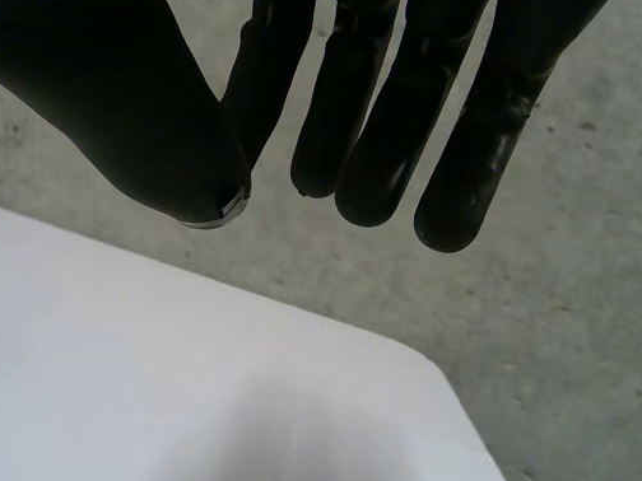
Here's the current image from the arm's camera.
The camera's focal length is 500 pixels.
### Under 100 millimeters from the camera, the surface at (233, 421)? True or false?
False.

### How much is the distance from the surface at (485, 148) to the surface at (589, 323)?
436 millimeters.

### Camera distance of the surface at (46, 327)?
269 millimeters.

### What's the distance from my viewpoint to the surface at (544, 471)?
510 millimeters.

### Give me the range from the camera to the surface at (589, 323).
484 millimeters.

